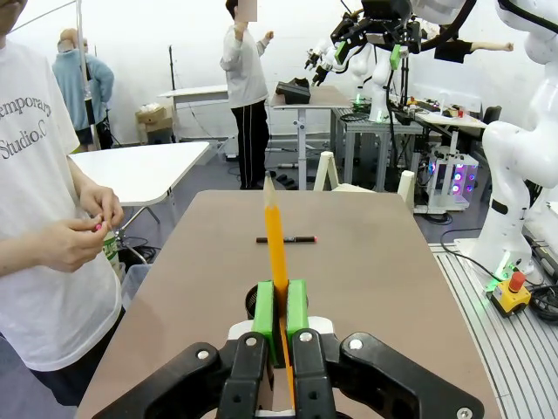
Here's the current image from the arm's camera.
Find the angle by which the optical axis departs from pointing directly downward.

~61°

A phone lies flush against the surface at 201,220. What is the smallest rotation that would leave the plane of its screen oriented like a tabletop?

~0°

